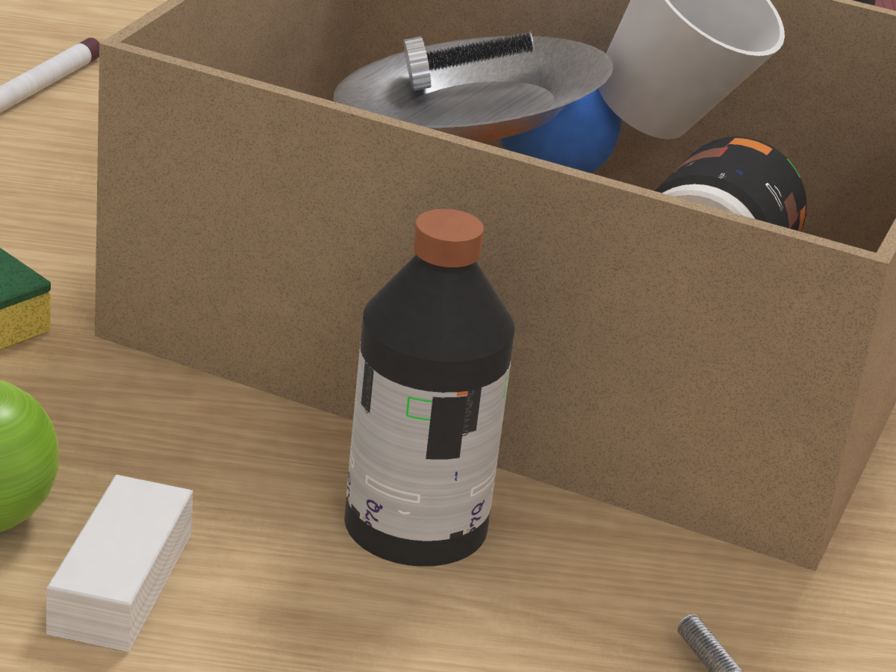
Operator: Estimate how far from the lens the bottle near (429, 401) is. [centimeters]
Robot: 94.8 centimetres.
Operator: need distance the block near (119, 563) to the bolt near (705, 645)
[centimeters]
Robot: 26.0 centimetres.
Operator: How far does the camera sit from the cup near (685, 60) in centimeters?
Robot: 113.9 centimetres.
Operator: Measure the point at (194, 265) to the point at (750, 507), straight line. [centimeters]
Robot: 30.7 centimetres.
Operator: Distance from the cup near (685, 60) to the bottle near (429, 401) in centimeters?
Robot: 29.3 centimetres.
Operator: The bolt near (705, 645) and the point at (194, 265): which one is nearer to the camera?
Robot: The bolt near (705, 645).
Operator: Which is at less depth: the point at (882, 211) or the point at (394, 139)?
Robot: The point at (394, 139).
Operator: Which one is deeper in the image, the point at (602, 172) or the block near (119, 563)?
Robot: The point at (602, 172).
